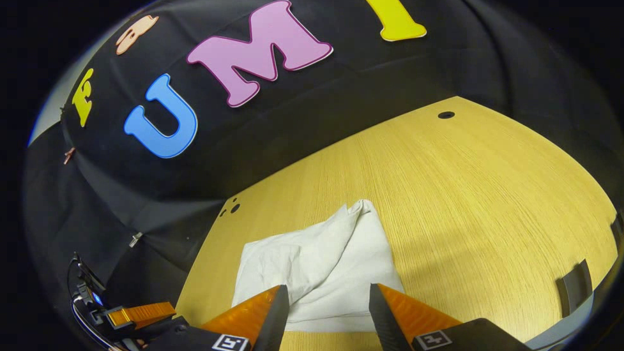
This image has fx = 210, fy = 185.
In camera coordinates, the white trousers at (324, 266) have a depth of 280 mm.
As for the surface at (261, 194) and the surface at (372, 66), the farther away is the surface at (261, 194).
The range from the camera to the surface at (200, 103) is 590 mm.
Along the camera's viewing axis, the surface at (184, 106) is 576 mm out.
